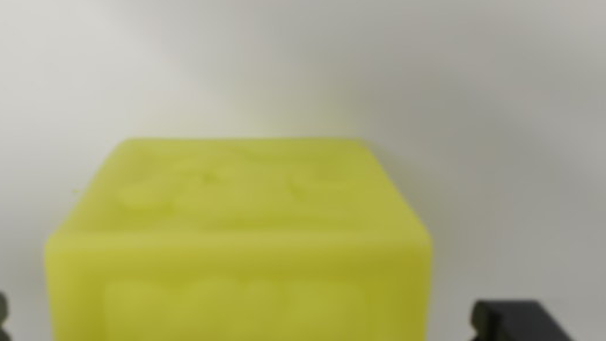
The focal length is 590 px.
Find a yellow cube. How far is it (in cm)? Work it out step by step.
Position in the image: (238, 289)
Endpoints: (48, 286), (429, 286)
Span in pixels = 429 - 48 = 381 px
Physical span ≈ 5.7 cm
Distance from the camera = focal length * physical span / span in pixels = 590 * 5.7 / 381 = 8.8 cm
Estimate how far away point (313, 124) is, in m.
0.133
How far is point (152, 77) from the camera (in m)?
0.130
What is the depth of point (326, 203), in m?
0.097
